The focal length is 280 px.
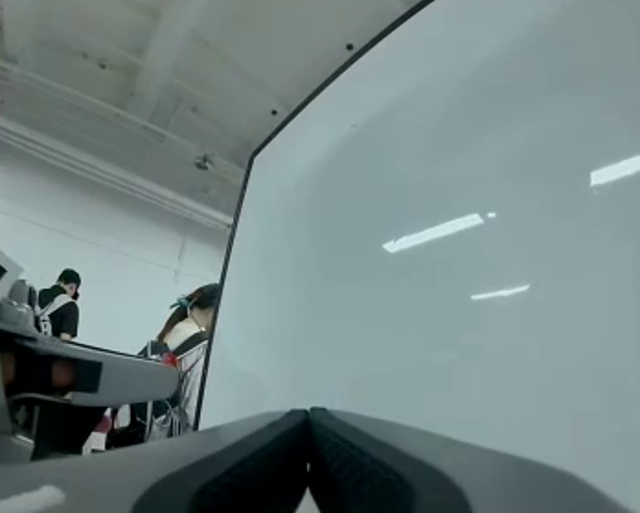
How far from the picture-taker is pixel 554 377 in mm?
95

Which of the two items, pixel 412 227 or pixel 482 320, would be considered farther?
pixel 412 227

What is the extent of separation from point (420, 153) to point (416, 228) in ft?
0.212

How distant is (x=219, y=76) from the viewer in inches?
97.60

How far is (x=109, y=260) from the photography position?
251.0 centimetres

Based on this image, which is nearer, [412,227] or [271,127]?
[412,227]

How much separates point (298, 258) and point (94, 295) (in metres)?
3.077

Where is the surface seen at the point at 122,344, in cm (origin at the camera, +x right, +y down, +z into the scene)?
(-203.9, 90.4, 241.2)

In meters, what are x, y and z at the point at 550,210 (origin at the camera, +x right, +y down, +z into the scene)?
(0.118, -0.024, 0.120)

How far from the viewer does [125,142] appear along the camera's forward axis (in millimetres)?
2680

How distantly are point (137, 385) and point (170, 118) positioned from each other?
3670 millimetres

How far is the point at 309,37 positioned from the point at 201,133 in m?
1.788

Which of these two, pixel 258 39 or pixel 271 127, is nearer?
pixel 258 39

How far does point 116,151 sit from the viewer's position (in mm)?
2605

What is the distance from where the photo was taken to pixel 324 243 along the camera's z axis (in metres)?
0.261

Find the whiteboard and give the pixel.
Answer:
(600,225)

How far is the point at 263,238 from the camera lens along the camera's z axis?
0.375m

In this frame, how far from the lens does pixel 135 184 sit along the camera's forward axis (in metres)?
2.457
